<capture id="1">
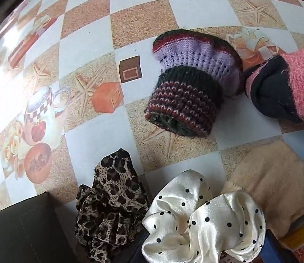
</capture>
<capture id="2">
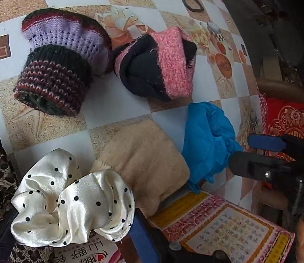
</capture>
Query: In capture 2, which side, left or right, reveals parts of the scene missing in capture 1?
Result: right
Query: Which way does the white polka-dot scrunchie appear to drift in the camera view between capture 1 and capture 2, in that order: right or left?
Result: left
